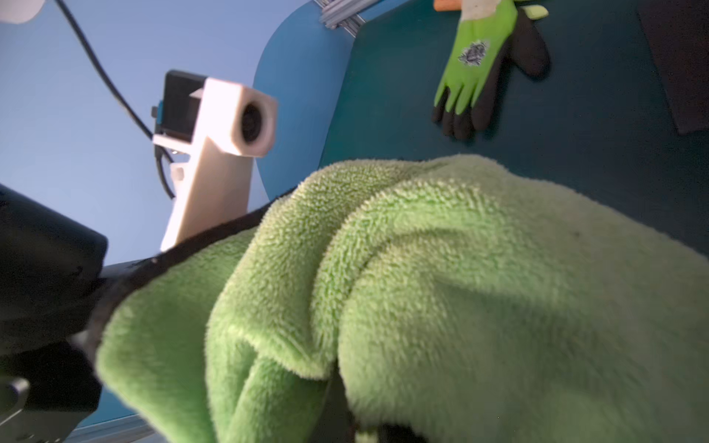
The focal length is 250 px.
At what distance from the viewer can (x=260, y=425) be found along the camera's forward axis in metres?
0.071

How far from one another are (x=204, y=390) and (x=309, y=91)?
2.336 feet

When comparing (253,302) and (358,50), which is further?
(358,50)

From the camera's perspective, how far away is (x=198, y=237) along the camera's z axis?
10.6 cm

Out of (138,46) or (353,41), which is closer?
(138,46)

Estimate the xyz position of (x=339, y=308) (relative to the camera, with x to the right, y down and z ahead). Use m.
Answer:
(-0.004, 0.025, 0.071)

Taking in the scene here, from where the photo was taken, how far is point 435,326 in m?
0.061

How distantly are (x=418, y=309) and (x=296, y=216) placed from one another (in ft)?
0.143

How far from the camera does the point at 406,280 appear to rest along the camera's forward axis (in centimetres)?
6.4

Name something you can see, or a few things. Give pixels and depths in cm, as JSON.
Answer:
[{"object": "green work glove", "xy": [475, 65], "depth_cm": 37.0}]

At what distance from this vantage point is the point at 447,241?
66mm

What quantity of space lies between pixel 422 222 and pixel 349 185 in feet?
0.087

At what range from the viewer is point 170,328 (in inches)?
3.39

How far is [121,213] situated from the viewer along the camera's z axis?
0.511 meters

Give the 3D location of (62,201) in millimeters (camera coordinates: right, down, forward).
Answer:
(-536, -21, 456)

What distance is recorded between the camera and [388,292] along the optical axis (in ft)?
0.212

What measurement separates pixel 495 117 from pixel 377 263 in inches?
14.33

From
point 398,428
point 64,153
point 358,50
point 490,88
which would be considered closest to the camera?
point 398,428
